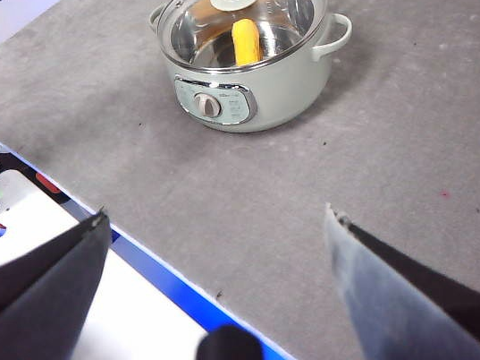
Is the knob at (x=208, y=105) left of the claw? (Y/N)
Y
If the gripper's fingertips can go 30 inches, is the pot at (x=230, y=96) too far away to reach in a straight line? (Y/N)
N
